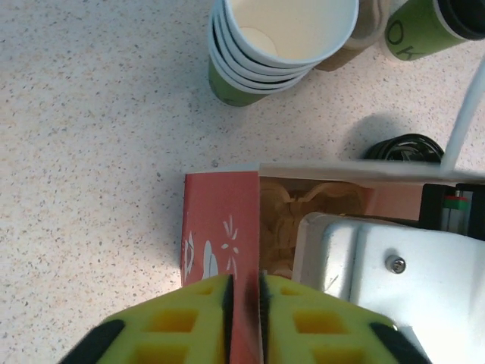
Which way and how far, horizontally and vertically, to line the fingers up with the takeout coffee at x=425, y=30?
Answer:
19.1cm right, 7.5cm up
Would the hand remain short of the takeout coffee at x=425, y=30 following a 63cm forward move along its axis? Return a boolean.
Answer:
false
